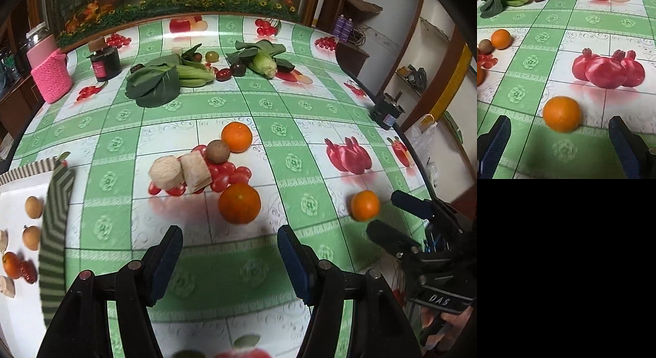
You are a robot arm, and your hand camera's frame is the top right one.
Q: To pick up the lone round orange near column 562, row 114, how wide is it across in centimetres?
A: Around 3.4 cm
